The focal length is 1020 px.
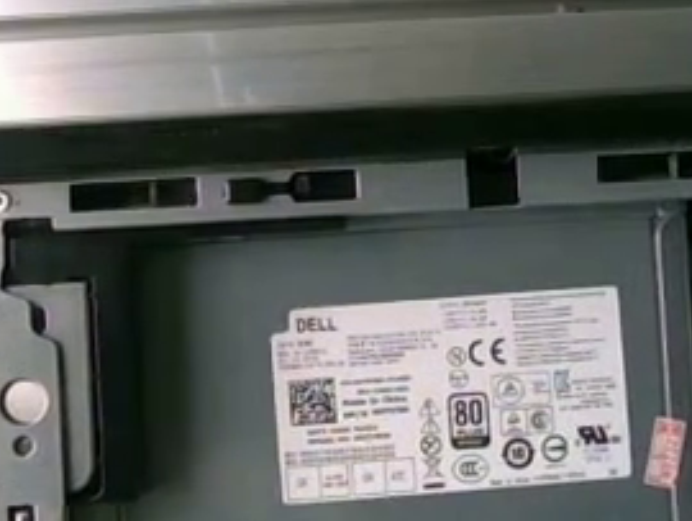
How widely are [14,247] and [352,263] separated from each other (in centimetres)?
7.2

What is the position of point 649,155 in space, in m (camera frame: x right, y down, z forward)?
(0.065, -0.023, 0.217)

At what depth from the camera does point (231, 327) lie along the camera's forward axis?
22.3 cm

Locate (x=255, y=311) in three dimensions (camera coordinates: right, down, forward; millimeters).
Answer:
(-20, 11, 223)

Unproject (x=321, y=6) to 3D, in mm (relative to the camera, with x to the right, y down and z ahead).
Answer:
(-9, -96, 386)

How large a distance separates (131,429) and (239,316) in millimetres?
33

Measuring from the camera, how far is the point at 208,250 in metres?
0.223

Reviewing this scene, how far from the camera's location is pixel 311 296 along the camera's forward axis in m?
0.223

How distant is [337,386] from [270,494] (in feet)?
0.091

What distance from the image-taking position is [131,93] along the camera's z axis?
0.384 metres

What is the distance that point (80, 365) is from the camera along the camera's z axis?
20.9 cm

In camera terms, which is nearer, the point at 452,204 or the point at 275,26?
the point at 452,204

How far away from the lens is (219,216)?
0.214m

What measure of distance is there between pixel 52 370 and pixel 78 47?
20.9 centimetres

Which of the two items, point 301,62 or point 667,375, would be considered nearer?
point 667,375

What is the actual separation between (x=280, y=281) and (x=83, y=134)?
0.171ft

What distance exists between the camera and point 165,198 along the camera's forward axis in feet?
0.705

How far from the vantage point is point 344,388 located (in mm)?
223

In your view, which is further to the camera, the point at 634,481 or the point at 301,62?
the point at 301,62

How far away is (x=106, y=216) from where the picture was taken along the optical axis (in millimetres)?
214

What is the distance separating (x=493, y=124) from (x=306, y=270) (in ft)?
0.168
